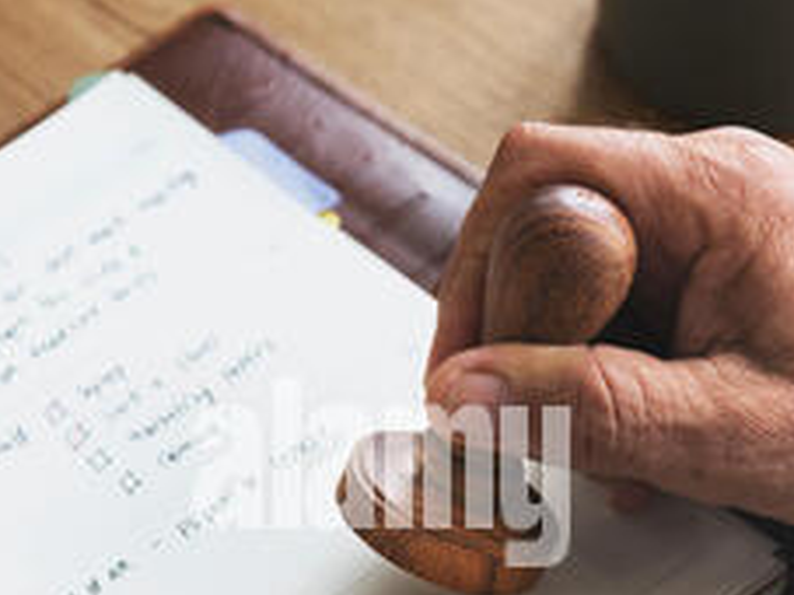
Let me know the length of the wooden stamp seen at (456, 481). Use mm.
I'd guess 86 millimetres.

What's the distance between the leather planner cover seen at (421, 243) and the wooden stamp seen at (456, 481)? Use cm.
Roughly 9.3 centimetres in a straight line.

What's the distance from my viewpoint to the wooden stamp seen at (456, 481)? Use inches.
Roughly 24.5 inches from the viewpoint.

